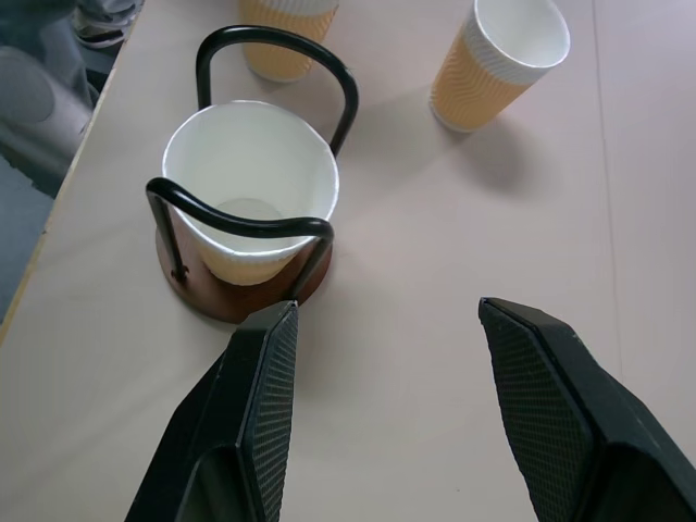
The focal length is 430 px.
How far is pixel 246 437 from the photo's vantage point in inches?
2.40

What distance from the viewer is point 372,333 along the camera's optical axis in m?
0.274

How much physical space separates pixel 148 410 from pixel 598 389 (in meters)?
0.226

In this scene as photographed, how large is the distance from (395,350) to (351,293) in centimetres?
4.6

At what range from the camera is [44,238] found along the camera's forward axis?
0.240m

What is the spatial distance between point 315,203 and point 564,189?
0.814 feet

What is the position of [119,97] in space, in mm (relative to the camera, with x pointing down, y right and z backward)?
(-107, -145, -277)

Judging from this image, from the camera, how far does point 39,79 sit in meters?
0.378

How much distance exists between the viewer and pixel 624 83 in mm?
416

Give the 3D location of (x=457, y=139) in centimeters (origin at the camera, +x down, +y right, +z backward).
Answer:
(-9.7, 9.2, -34.2)

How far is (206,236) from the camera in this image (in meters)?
0.185

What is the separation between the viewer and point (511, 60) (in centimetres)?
26.6

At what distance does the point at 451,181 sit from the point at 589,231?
12.7 cm

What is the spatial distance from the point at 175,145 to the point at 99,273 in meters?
0.106

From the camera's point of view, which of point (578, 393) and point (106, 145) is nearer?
point (578, 393)

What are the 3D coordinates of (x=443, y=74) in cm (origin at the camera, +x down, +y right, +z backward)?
(-14.0, 7.6, -31.9)

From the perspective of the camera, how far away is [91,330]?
0.763ft

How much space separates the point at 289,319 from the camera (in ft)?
0.307

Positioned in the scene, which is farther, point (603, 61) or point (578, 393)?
point (603, 61)

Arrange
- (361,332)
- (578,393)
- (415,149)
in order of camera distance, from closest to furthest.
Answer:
(578,393)
(361,332)
(415,149)

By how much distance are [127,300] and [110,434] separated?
71 millimetres

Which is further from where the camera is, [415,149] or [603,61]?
[603,61]

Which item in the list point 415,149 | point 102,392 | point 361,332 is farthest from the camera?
point 415,149
